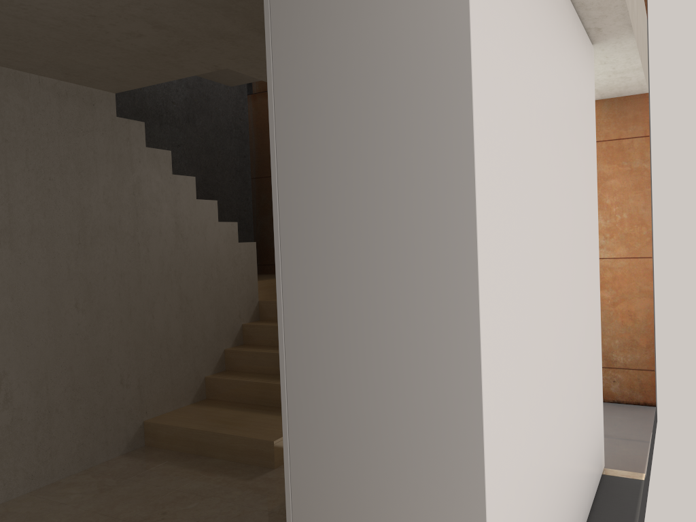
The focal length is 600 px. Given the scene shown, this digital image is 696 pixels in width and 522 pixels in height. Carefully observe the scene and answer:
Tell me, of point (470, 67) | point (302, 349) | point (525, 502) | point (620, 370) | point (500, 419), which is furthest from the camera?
point (620, 370)

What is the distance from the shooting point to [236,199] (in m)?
6.52

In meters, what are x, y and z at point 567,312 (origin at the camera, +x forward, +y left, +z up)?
(2.56, -0.93, -0.22)

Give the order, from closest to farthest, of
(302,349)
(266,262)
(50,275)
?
(302,349) < (50,275) < (266,262)

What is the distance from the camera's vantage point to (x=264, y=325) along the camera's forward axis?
5.21m

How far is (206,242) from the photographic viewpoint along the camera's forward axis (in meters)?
4.95

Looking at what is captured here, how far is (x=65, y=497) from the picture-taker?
348 centimetres

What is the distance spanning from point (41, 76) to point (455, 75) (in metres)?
3.17

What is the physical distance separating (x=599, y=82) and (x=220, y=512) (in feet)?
12.6

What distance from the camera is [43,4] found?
2631 mm

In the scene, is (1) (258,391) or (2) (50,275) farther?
(1) (258,391)

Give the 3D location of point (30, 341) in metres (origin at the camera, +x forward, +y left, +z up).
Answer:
(3.60, 1.90, -0.48)

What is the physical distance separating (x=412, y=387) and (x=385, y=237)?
15.5 inches

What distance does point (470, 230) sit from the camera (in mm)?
1457

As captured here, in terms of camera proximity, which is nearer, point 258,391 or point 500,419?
point 500,419

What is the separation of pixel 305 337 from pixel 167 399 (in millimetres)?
3205

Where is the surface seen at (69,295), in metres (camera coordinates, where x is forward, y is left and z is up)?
(3.84, 1.77, -0.22)

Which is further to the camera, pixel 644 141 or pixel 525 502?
pixel 644 141

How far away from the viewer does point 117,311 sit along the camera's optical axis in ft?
13.6

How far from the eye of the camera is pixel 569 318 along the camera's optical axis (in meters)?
2.60

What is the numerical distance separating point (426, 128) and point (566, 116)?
1382 mm

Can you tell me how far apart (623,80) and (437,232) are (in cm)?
360

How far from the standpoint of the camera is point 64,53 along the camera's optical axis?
329 cm
